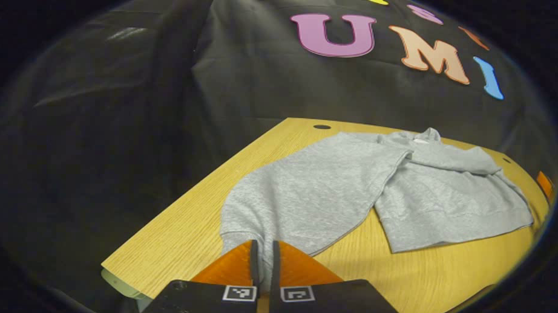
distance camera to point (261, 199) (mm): 185
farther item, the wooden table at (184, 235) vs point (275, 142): point (275, 142)
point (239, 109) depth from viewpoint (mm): 727
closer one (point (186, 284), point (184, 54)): point (186, 284)
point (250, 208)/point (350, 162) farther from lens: point (350, 162)
